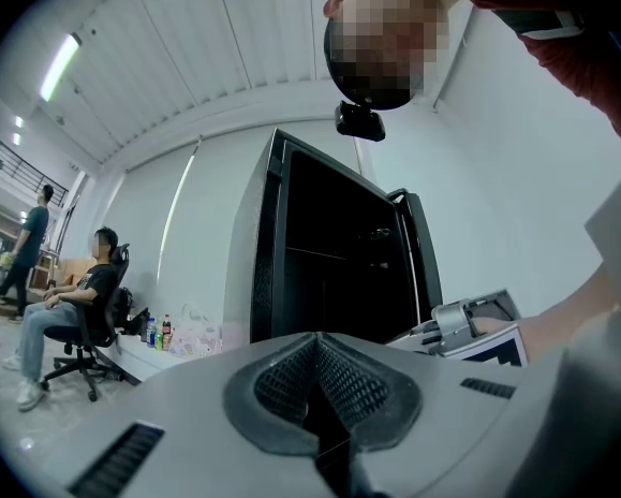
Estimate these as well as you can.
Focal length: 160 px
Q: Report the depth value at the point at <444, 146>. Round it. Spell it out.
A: One hundred thirteen centimetres
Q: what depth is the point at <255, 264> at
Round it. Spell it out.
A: Sixteen centimetres
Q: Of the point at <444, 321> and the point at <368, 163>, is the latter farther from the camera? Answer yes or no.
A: Yes
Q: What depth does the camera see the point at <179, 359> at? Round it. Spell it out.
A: Seventy-eight centimetres
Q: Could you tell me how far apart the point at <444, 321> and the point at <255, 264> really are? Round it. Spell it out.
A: Nineteen centimetres
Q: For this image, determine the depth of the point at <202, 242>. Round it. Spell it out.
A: One hundred thirty centimetres
